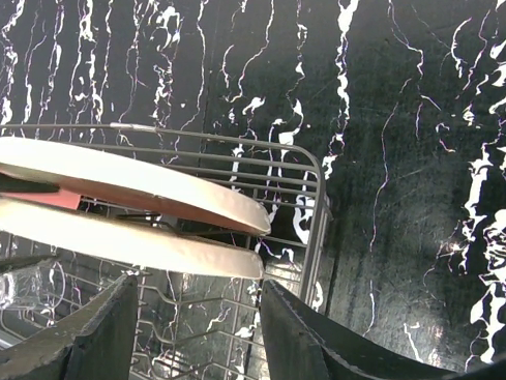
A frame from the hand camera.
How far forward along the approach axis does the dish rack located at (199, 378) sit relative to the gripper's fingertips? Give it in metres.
Roughly 0.066 m.

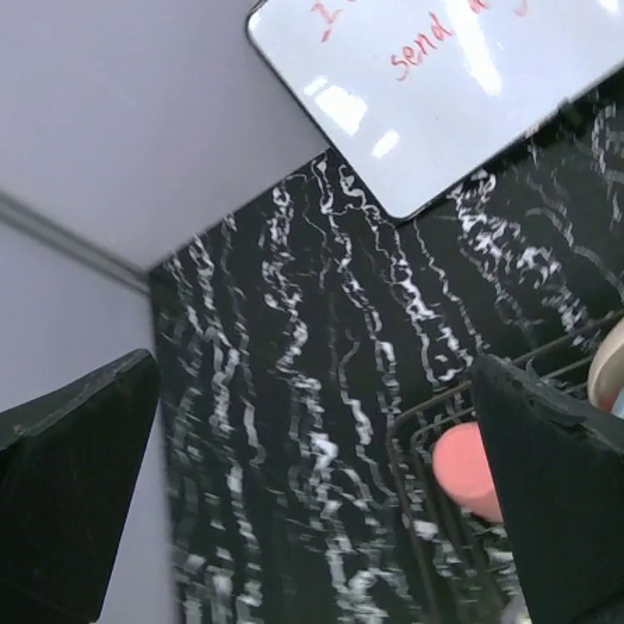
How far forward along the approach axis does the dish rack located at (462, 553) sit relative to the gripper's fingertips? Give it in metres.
Roughly 0.058 m.

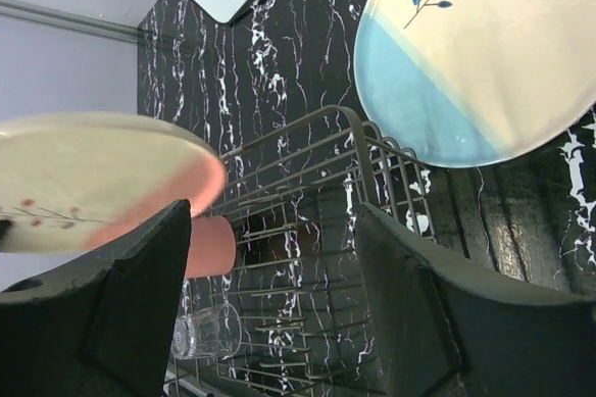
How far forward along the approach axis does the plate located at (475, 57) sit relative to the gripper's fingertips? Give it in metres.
Roughly 0.154 m.

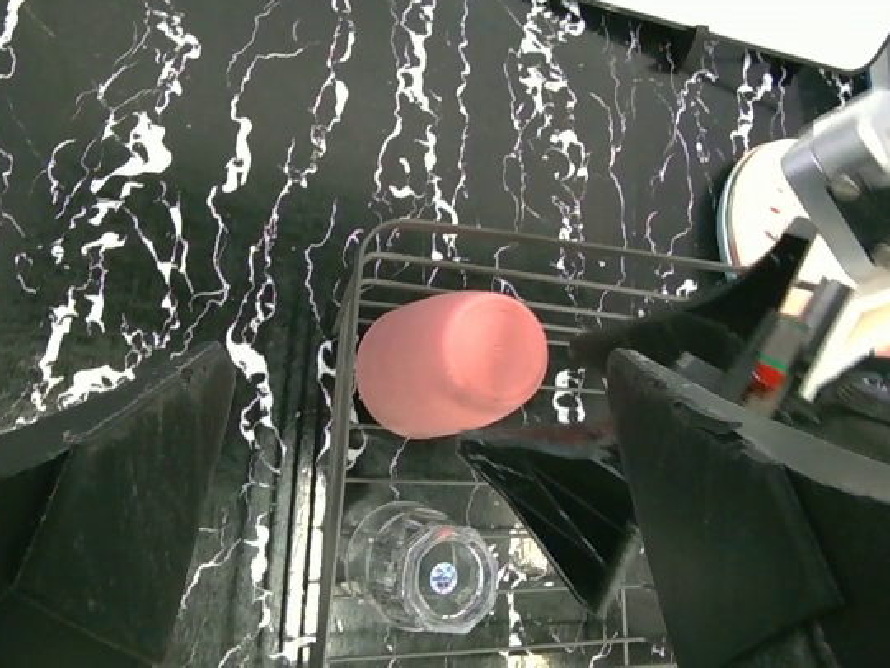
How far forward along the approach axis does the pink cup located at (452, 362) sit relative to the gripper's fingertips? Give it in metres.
Roughly 0.072 m.

